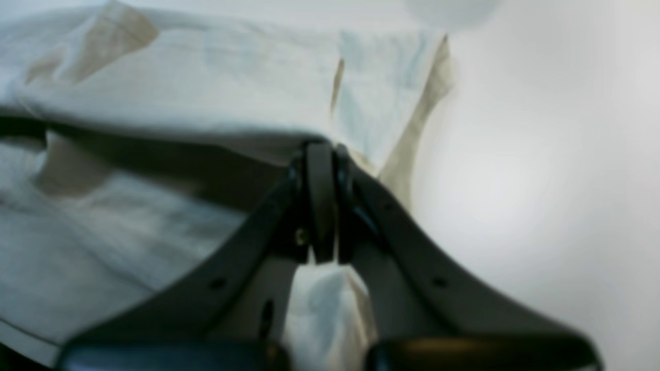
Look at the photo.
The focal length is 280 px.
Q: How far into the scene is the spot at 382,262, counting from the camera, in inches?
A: Its depth is about 2.9 inches.
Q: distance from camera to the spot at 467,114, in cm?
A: Approximately 18.9 centimetres.
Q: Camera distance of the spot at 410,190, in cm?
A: I'd estimate 17.8 centimetres.
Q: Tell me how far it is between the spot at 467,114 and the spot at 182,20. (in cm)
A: About 19.6 centimetres, straight-line.
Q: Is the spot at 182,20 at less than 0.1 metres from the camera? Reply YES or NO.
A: NO.
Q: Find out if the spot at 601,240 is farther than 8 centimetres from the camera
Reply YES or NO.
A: YES.
